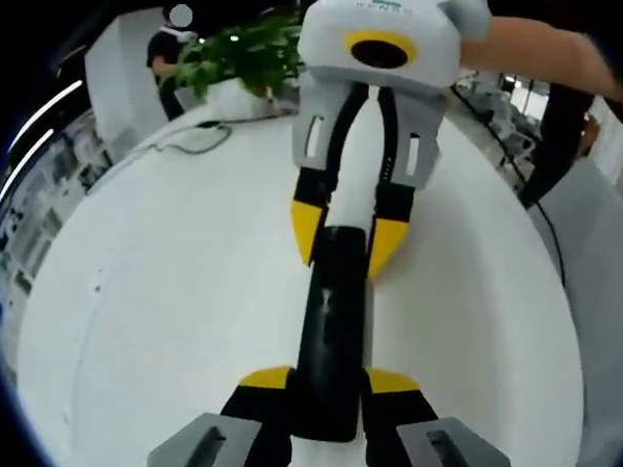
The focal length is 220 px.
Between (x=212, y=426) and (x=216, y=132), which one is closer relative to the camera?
(x=212, y=426)

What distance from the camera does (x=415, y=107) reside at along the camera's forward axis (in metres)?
0.10

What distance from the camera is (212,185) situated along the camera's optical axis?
29.8cm

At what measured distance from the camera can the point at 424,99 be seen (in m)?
0.10

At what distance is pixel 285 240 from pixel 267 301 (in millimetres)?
64

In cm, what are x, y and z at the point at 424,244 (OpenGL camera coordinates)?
(11.1, -0.9, -19.5)

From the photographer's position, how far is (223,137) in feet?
1.46

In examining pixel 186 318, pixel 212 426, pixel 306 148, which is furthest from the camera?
pixel 186 318

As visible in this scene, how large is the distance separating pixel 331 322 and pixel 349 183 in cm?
19.5

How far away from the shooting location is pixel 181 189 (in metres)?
0.30

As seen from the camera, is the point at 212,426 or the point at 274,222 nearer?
the point at 212,426

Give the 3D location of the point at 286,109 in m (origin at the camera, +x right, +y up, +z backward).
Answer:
(-0.069, 0.318, -0.497)

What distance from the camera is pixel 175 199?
0.948 feet

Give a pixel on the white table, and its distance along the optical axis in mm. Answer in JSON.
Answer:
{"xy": [175, 290], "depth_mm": 179}

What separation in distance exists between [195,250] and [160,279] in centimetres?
5.1

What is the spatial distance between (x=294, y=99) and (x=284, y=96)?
0.091 feet

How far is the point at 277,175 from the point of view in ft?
0.97

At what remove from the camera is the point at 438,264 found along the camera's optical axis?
0.584 feet
